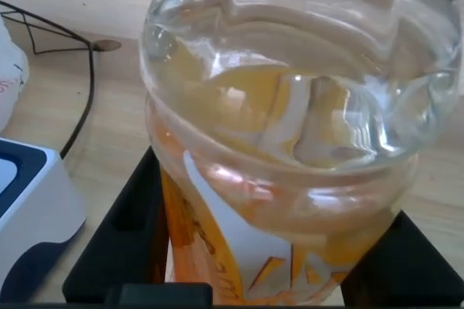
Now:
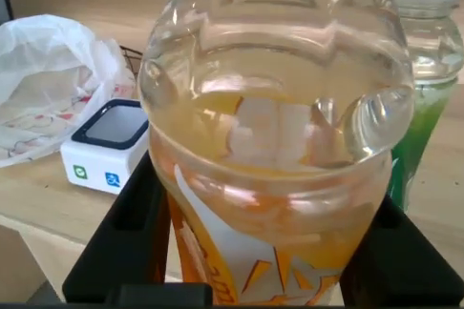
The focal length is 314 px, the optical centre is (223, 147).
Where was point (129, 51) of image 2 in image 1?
[33, 15]
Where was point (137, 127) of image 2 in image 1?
out of view
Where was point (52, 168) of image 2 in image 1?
out of view
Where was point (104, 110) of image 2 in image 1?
out of view
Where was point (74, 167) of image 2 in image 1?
out of view
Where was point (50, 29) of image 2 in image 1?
out of view
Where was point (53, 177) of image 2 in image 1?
out of view
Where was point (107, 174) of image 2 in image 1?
out of view
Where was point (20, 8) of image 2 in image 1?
out of view
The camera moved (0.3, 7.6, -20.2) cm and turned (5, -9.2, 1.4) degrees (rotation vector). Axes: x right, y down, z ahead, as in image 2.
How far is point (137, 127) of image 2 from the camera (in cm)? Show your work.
Match in image 1: out of view, so can't triangulate
Estimated depth ≈ 37.5 cm
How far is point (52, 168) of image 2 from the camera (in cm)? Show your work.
Match in image 1: out of view, so can't triangulate
Estimated depth ≈ 42.1 cm
